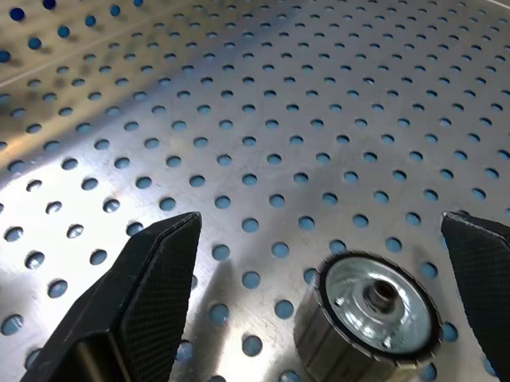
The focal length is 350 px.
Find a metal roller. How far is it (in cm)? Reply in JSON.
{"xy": [368, 329], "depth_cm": 8.4}
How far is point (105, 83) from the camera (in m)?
0.176
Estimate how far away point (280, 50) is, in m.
0.201
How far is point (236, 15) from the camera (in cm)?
21.9
